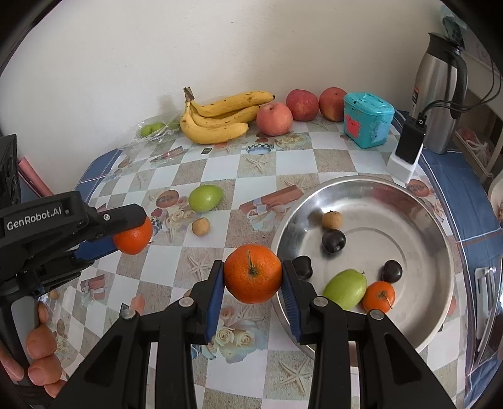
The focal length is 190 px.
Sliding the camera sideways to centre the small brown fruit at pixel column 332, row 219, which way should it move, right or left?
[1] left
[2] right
2
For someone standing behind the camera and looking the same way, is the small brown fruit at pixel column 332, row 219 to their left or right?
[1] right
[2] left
1
